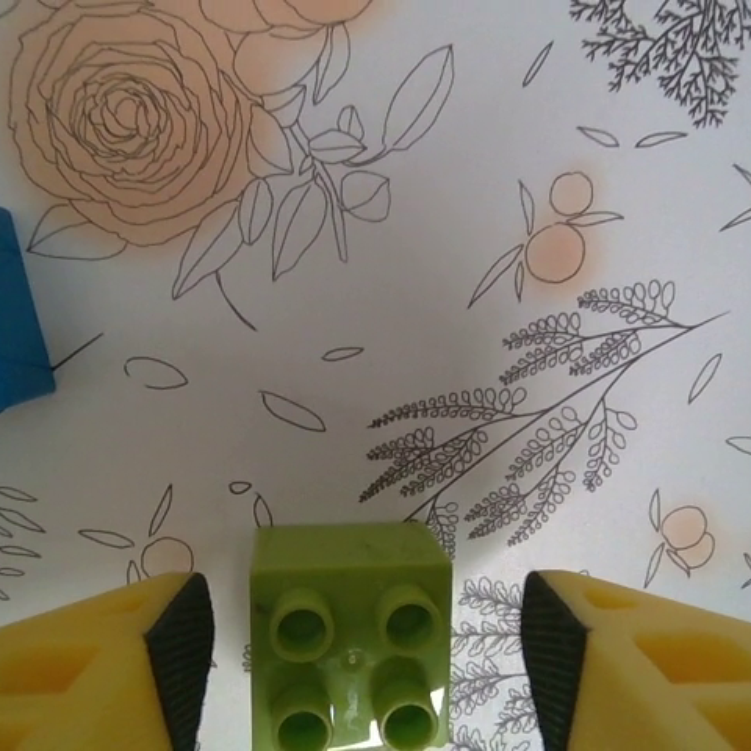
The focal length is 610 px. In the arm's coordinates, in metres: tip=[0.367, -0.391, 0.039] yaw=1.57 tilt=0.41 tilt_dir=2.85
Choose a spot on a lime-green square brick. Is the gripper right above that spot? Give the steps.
Lime-green square brick: at (351, 601)
Going straight down, the gripper lands at: (366, 599)
Gap right in the image ≈ -0.003 m
Gap up in the image ≈ 0.000 m
Image right, in the arm's axes = (cos(yaw), sin(yaw)) = (cos(1.57), sin(1.57)) = (0.001, 1.000)
Image up, in the arm's axes = (-sin(yaw), cos(yaw)) = (-1.000, 0.001)
Move = gap right × image right + gap up × image up = -0.003 × (0.001, 1.000) + 0.000 × (-1.000, 0.001) = (0.000, -0.003) m
Goal = tip + move = (0.367, -0.391) + (0.000, -0.003) = (0.367, -0.394) m
Length of the move = √(0.000² + (-0.003)²) = 0.003 m
Lined up (within 0.02 m)? 0.003 < 0.02, so yes
